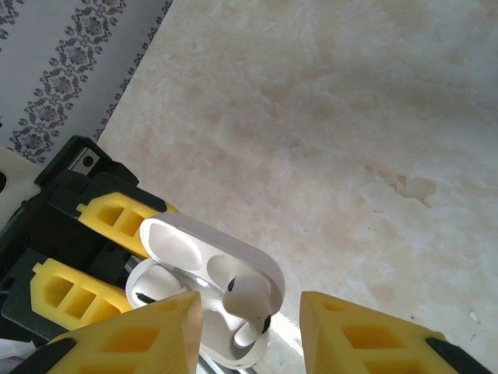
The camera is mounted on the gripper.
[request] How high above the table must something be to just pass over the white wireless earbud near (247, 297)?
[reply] 26.9cm
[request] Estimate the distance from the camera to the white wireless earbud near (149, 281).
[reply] 11.4cm
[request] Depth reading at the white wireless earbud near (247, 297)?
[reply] 9.9cm
